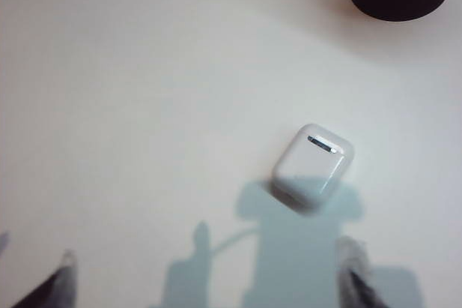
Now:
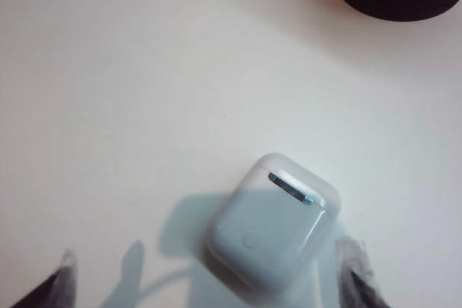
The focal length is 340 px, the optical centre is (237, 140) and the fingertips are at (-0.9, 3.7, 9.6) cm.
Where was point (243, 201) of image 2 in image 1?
[293, 154]
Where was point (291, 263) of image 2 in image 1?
[324, 187]
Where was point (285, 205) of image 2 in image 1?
[319, 155]
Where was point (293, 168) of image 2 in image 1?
[323, 132]
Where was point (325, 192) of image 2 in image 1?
[344, 145]
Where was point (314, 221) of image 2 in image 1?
[337, 162]
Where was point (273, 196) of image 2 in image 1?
[311, 150]
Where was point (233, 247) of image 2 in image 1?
[289, 180]
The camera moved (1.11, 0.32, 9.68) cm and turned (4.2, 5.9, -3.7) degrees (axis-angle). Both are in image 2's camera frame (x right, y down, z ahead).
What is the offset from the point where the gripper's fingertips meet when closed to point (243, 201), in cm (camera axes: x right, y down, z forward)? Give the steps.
Same point in image 1: (293, 154)
Lens distortion: small
With the camera's turn undone = (293, 154) rotated by (-4.2, -5.9, 3.7) degrees = (256, 181)
Shift in y = 181 - 201 = -20 px
Pixels from centre = 181 - 140 = 41 px
Depth = (focal length × move down - pixels from centre × move ahead) / shift = (340 × 0.32 - 41 × 9.68) / (-20) = (108.8 - 396.88) / (-20) = -288.08 / (-20) = 14.4 cm
Right of the camera = (x - centre x) × depth / focal length = (243 - 237) × 14.4 / 340 = 0.3 cm
Down from the camera = (y - centre y) × depth / focal length = (201 - 140) × 14.4 / 340 = 2.6 cm
Offset = (right, down, depth) - fingertips = (0.3, 2.6, 14.4) - (-0.9, 3.7, 9.6) = (1.2, -1.1, 4.8) cm
Is that point where the fingertips would close? no
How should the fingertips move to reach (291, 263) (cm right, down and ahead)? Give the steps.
Same point in image 1: (324, 187)
Lens distortion: small
With the camera's turn undone = (324, 187) rotated by (-4.2, -5.9, 3.7) degrees = (284, 216)
Shift in y = 216 - 263 = -47 px
Pixels from centre = 216 - 140 = 76 px
Depth = (focal length × move down - pixels from centre × move ahead) / shift = (340 × 0.32 - 76 × 9.68) / (-47) = (108.8 - 735.68) / (-47) = -626.88 / (-47) = 13.3 cm
Right of the camera = (x - centre x) × depth / focal length = (291 - 237) × 13.3 / 340 = 2.1 cm
Down from the camera = (y - centre y) × depth / focal length = (263 - 140) × 13.3 / 340 = 4.8 cm
Offset = (right, down, depth) - fingertips = (2.1, 4.8, 13.3) - (-0.9, 3.7, 9.6) = (3.0, 1.1, 3.7) cm
Is that point where the fingertips would close? no
